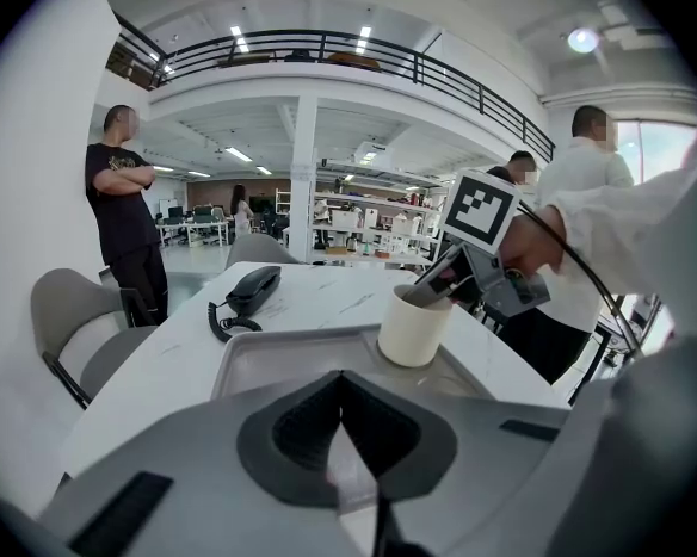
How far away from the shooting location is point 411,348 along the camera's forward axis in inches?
8.73

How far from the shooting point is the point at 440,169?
157.72 inches

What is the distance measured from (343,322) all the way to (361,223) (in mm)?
2459

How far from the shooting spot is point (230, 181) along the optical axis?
14.902 feet

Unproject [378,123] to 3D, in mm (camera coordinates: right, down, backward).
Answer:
(554, -2634, -2507)

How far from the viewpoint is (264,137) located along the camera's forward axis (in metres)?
3.191

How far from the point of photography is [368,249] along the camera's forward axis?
2869 mm

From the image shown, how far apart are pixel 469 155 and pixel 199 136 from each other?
5.636m

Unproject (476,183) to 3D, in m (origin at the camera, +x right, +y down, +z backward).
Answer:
(0.121, -0.089, -0.140)

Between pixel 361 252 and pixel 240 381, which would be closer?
pixel 240 381

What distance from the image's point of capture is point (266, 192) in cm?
489.4

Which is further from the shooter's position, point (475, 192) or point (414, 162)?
point (414, 162)

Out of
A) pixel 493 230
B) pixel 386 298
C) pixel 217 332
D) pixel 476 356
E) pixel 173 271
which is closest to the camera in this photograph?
pixel 493 230

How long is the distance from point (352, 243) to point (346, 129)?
2.255 meters

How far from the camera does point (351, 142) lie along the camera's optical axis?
11.164 ft

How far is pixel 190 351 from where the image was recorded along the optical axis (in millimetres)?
205

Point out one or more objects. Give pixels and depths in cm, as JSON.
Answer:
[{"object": "tray", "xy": [301, 346], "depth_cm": 24.9}, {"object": "cup", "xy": [413, 326], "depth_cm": 21.3}]

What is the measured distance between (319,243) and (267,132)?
110.21 inches
